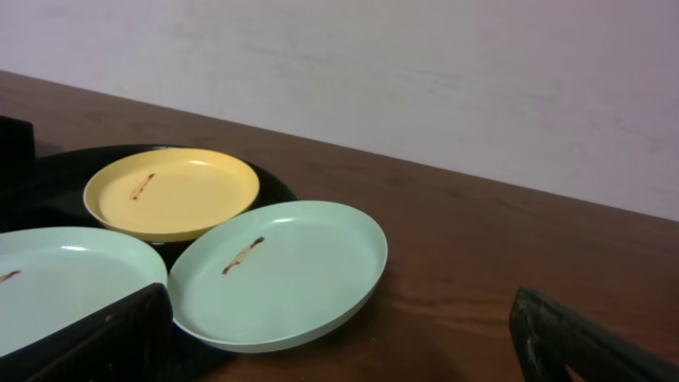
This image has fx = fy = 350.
The yellow plate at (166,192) lies ahead of the gripper tips, along the gripper axis, by twenty-nine centimetres.
Horizontally, the yellow plate is offset from the gripper to the left.
